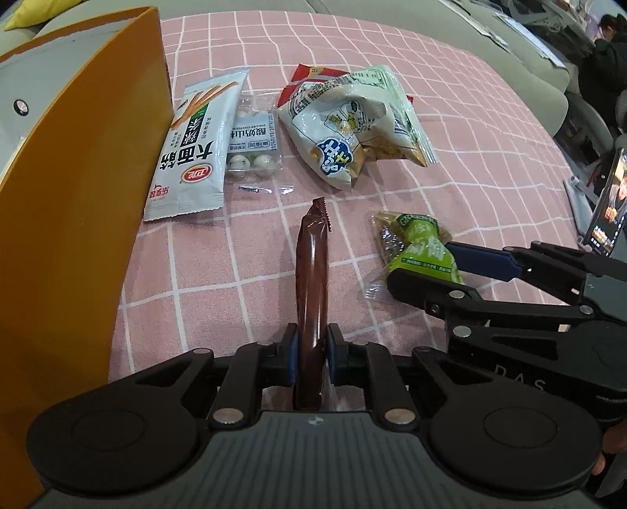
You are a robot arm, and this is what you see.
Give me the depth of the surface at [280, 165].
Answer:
0.200 m.
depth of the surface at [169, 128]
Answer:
0.182 m.
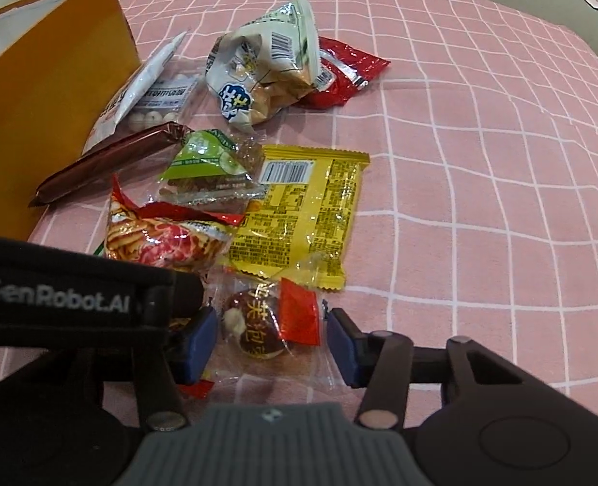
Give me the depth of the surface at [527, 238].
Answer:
0.196 m.
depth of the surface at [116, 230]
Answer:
0.151 m.
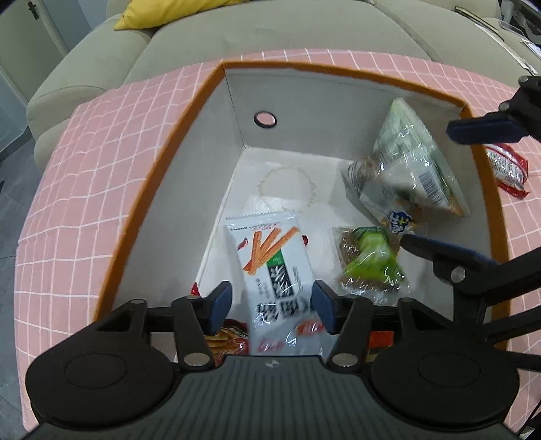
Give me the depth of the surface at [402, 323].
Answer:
0.072 m.
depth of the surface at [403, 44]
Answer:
0.384 m.
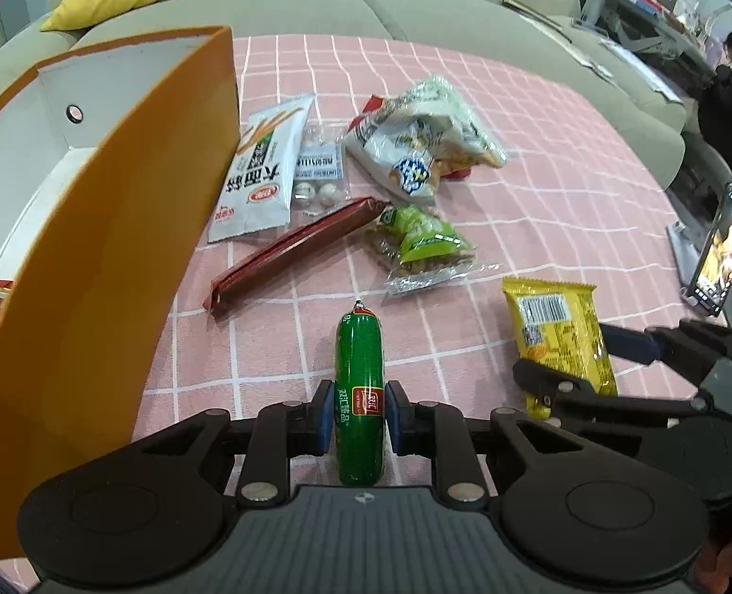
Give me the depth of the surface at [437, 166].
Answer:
0.232 m.
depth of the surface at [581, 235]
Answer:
0.274 m.
